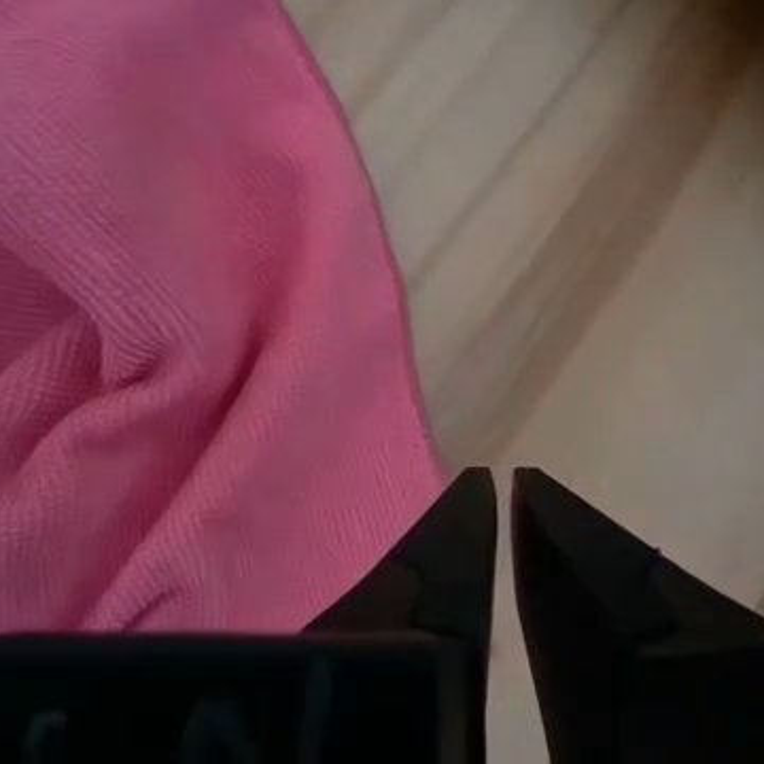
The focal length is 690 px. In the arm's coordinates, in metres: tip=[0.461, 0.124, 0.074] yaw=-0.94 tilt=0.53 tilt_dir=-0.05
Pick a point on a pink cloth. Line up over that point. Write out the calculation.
Pink cloth: at (41, 319)
Where the gripper would land: (385, 476)
Error right in the picture ~ -0.078 m
Error up in the picture ~ 0.035 m
Picture right, in the arm's axes = (cos(yaw), sin(yaw)) = (cos(-0.94), sin(-0.94)) = (0.590, -0.808)
Picture up, in the arm's axes = (-sin(yaw), cos(yaw)) = (0.808, 0.590)
Move = error right * picture right + error up * picture up = -0.078 * (0.590, -0.808) + 0.035 * (0.808, 0.590) = (-0.018, 0.084) m
New position = tip + move = (0.461, 0.124) + (-0.018, 0.084) = (0.443, 0.208) m
Distance to move = sqrt((-0.018)**2 + 0.084**2) = 0.086 m
Lined up before the move (within 0.02 m)? 0.086 >= 0.02, so no
